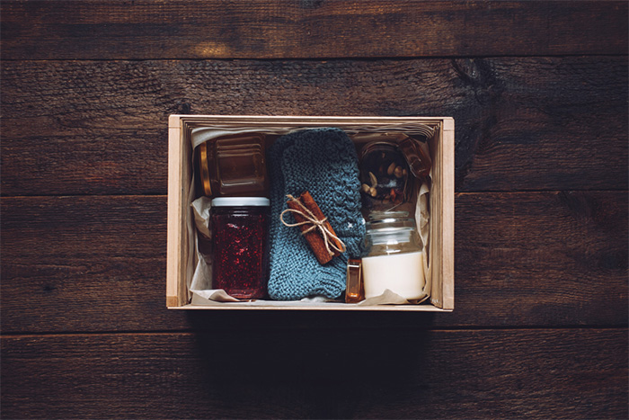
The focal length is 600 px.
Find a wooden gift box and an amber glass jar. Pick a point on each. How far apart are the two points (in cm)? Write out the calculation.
Wooden gift box: pixel (185, 212), depth ≈ 69.5 cm
Amber glass jar: pixel (232, 166), depth ≈ 73.9 cm
Difference in the image plane ≈ 7.3 cm
Depth difference = 73.9 - 69.5 = 4.4 cm
Total distance = sqrt(difference in the image plane^2 + depth difference^2) = sqrt(7.3^2 + 4.4^2) = 8.5 cm
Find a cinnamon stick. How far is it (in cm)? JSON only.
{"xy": [314, 233], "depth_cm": 74.5}
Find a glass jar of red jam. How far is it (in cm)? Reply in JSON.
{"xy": [240, 245], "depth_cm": 73.0}
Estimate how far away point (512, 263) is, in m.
0.801
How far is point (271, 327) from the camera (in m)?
0.798
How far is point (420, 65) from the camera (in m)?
0.804
